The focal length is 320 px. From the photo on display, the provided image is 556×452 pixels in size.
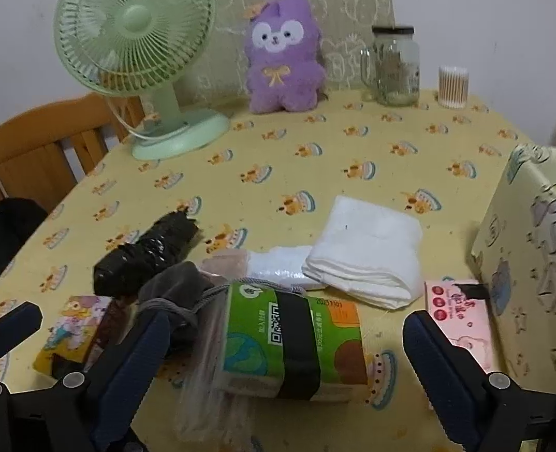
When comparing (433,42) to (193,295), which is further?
(433,42)

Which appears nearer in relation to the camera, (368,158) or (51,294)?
(51,294)

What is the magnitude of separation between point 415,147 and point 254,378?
0.337 meters

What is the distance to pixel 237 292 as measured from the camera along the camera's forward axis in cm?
15.6

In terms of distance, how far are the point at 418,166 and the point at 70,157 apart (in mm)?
845

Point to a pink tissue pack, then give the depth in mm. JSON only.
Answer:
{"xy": [459, 322], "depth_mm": 161}

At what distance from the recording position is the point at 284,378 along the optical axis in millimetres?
132

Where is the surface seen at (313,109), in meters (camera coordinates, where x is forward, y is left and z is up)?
(0.518, -0.060, 0.199)

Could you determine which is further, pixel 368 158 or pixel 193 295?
pixel 368 158

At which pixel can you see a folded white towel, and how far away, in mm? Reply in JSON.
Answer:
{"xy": [366, 255], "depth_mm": 187}

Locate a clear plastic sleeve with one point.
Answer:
(206, 390)

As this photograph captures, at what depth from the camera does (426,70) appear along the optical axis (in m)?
0.536

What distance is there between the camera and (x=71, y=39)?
0.285m

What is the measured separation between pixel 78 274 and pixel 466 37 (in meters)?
0.741

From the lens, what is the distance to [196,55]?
0.386m

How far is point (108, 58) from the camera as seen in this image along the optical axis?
31.4 cm

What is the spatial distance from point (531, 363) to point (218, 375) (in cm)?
14.7

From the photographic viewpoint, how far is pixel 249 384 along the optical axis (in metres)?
0.131

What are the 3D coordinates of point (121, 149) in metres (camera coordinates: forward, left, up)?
(0.527, 0.289, 0.141)

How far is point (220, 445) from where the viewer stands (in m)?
0.137

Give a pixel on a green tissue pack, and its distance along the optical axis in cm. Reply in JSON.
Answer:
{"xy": [294, 343], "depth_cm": 14.3}
